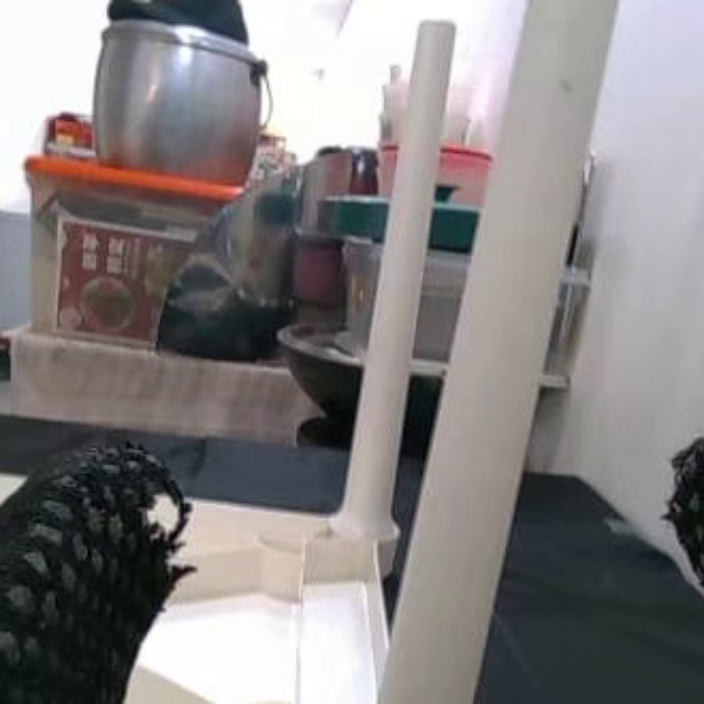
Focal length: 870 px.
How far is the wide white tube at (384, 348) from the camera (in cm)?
57.3
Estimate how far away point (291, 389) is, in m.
1.410
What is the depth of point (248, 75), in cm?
140.3
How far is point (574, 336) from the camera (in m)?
1.076
